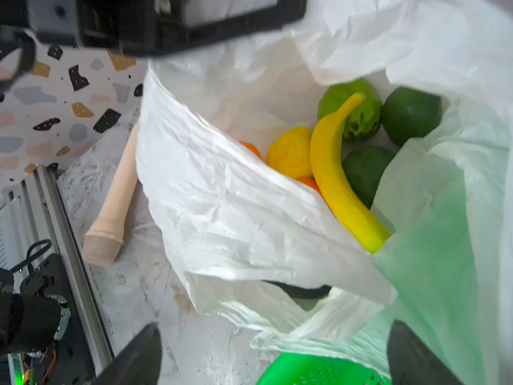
Are the jaws located right of the fruits located at x=334, y=164 in this frame?
Nope.
Locate the fruits located at x=334, y=164 first; is the plastic bag located at x=224, y=204 on its left or right side in the image?
Left.
Suppose the fruits located at x=334, y=164 doesn't move. Would the plastic bag located at x=224, y=204 have to travel farther from the camera or closer to the camera to reach it?
Farther.
